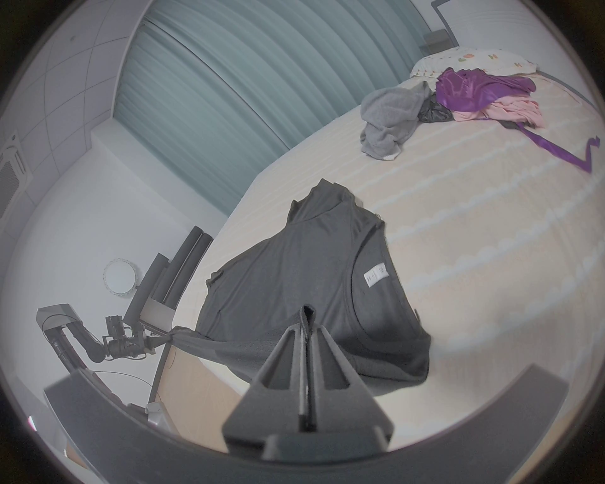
Question: Which is farther out, the surface at (415, 279) or the surface at (347, 145)?
Answer: The surface at (347, 145)

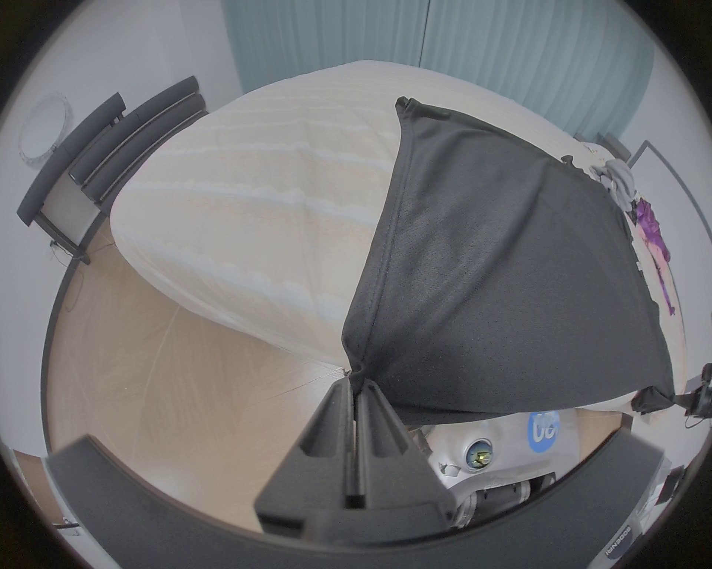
Question: Which is farther out, the surface at (213, 384) or the surface at (368, 123)?
Answer: The surface at (213, 384)

